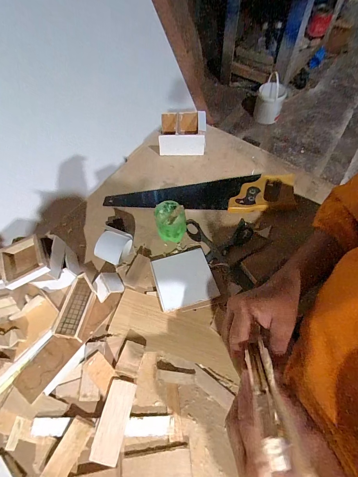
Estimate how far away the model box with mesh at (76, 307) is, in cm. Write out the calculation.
Edges: (86, 274), (63, 337)
Actual span ≈ 11.6 cm
Span in pixels = √((86 − 63)² + (337 − 274)²) = 67 px
Focal length ≈ 240 px
Depth = focal length × actual span / span in pixels = 240 × 11.6 / 67 = 41.6 cm
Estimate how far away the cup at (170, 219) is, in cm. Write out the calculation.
Edges: (170, 200), (170, 242)
Actual span ≈ 8.1 cm
Span in pixels = 242 − 200 = 42 px
Depth = focal length × actual span / span in pixels = 240 × 8.1 / 42 = 46.3 cm
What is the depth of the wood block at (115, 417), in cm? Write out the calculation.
Edges: (124, 380), (101, 465)
Actual span ≈ 12.6 cm
Span in pixels = √((124 − 101)² + (465 − 380)²) = 88 px
Depth = focal length × actual span / span in pixels = 240 × 12.6 / 88 = 34.4 cm
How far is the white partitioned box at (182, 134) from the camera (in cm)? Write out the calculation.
Edges: (158, 136), (205, 136)
Actual span ≈ 11.8 cm
Span in pixels = 205 − 158 = 47 px
Depth = focal length × actual span / span in pixels = 240 × 11.8 / 47 = 60.3 cm
